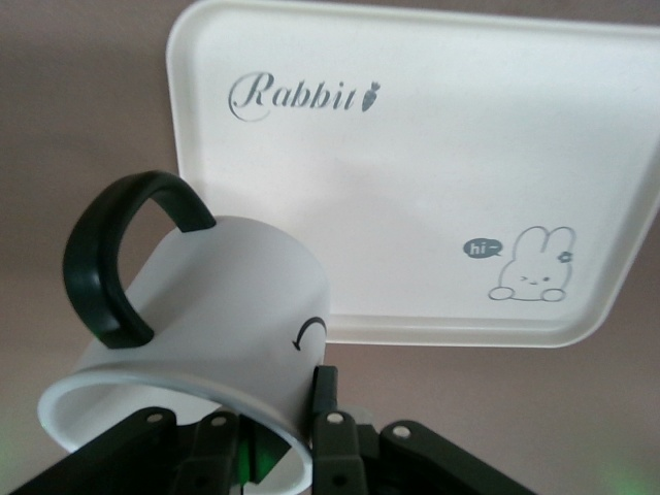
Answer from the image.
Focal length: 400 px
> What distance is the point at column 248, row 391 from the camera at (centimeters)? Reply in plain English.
That's 11.9 cm.
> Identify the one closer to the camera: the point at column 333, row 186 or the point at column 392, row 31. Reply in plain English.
Closer: the point at column 392, row 31
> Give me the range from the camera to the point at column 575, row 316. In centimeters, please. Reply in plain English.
About 31.1 cm from the camera.
